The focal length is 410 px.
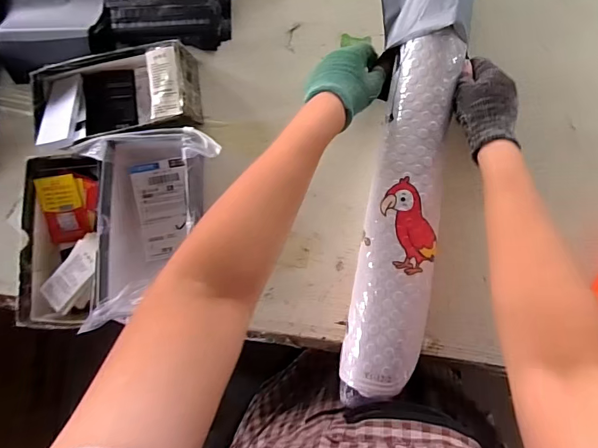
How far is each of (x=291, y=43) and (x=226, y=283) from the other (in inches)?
13.76

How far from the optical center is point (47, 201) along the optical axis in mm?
579

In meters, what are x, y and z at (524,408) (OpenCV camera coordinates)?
(0.180, 0.145, 0.331)

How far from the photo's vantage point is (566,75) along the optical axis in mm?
473

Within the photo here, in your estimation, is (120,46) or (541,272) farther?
(120,46)

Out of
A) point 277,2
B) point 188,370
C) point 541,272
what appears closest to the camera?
point 188,370

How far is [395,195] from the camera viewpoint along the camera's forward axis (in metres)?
0.45

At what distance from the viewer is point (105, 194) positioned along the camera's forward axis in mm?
538

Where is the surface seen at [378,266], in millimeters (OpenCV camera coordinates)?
(89, 45, 452)

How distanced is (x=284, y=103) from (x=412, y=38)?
0.625 ft

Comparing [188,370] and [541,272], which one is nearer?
[188,370]

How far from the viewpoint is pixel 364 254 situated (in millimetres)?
468

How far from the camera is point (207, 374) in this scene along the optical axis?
0.33 meters

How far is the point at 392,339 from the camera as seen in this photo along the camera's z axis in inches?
17.65

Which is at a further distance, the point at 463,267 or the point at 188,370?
the point at 463,267

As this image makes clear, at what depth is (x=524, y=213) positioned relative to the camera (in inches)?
14.83

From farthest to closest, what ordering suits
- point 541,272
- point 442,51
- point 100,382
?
point 442,51 > point 541,272 > point 100,382

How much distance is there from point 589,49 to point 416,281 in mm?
368

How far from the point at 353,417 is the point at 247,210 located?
20.3cm

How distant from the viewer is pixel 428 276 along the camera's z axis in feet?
1.49

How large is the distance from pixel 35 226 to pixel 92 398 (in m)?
0.38

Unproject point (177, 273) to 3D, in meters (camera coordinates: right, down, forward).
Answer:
(-0.090, 0.035, 0.328)

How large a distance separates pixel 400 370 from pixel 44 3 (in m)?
0.70
